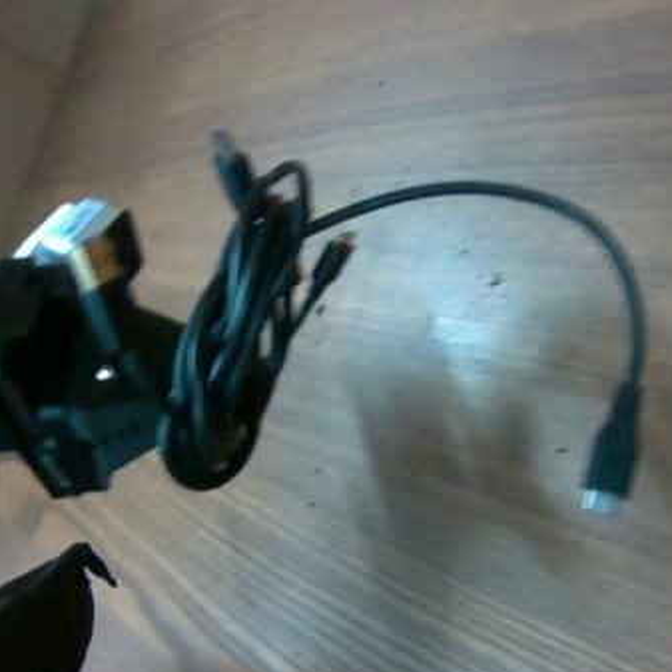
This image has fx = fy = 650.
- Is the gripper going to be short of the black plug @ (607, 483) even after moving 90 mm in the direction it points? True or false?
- True.
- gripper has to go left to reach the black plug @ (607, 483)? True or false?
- False.
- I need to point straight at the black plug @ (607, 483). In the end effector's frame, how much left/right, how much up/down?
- Right 95 mm, then down 112 mm.
